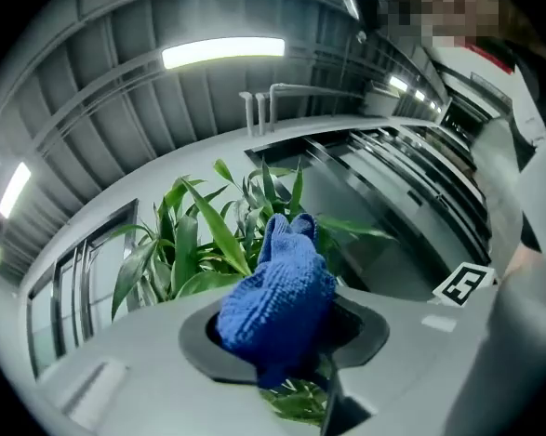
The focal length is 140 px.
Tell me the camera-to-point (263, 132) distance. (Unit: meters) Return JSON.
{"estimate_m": 1.55}
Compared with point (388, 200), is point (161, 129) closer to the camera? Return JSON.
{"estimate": false}
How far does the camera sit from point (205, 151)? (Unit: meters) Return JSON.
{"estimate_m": 1.44}
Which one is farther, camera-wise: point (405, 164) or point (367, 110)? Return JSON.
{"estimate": "point (367, 110)"}
